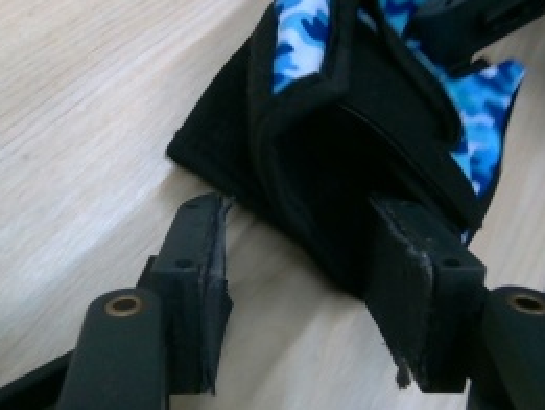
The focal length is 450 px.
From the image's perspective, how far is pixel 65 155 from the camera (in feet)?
0.37

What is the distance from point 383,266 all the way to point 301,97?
4.0 centimetres

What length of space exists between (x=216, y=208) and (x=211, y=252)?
0.01 m

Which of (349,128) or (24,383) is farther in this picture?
(349,128)

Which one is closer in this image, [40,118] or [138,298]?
[138,298]

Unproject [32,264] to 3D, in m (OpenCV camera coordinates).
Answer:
(-0.054, 0.013, 0.101)

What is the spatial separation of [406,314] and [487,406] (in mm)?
18

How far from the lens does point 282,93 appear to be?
0.326 feet

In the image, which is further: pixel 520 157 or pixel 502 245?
pixel 520 157

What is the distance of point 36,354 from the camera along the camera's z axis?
9.4 centimetres

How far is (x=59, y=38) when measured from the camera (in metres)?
0.13

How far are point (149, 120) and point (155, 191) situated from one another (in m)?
0.02

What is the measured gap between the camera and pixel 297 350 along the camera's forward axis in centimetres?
11.2

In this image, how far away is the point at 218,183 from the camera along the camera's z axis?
0.12 meters

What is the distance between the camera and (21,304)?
0.317 feet

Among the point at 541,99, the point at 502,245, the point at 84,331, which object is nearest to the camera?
the point at 84,331

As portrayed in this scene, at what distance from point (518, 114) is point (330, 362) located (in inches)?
5.15

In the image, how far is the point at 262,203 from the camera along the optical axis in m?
0.12

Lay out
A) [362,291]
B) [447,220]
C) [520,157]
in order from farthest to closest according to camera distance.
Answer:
1. [520,157]
2. [362,291]
3. [447,220]

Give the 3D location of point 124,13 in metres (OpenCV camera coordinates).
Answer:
(-0.046, -0.060, 0.139)

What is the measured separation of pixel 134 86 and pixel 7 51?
0.04 meters

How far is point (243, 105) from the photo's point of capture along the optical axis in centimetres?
12.5

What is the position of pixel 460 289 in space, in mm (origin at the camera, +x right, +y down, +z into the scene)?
(28, 13, 69)
